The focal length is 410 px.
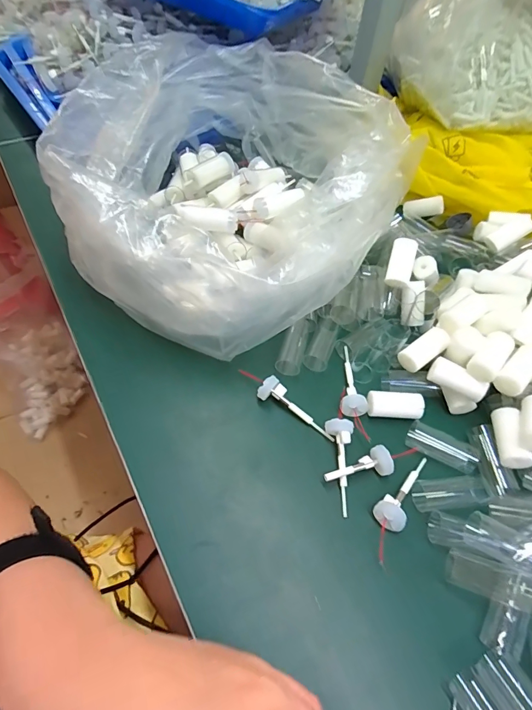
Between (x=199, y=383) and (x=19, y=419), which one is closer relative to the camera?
(x=199, y=383)

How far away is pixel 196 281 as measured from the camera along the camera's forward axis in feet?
0.955

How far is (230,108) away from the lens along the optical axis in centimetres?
47.0

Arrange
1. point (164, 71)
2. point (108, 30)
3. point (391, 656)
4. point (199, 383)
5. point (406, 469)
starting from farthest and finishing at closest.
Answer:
1. point (108, 30)
2. point (164, 71)
3. point (199, 383)
4. point (406, 469)
5. point (391, 656)

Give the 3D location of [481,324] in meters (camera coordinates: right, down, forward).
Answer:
(0.176, -0.025, 0.331)

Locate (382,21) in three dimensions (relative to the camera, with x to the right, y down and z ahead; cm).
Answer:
(13.5, -38.5, 46.9)

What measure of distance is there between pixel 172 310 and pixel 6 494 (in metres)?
0.183

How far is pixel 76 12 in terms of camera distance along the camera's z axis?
496mm

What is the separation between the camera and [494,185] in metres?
0.438

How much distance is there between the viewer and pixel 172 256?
0.279 metres

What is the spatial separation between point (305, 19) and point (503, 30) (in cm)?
28.7

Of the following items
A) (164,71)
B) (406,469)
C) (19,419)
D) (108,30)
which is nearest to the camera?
(406,469)

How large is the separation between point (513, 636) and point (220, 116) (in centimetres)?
53.2

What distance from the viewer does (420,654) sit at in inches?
9.35

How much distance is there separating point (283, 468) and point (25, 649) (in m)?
0.179

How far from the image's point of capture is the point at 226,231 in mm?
370

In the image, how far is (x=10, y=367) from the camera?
1.107 metres

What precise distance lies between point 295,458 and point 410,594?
11.1 cm

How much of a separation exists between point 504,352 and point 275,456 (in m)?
0.191

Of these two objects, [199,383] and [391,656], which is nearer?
[391,656]

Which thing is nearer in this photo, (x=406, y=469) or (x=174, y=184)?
(x=406, y=469)

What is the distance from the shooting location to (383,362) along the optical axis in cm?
35.2

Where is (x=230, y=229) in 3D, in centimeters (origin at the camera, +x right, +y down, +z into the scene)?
(-3.3, -11.4, 36.9)
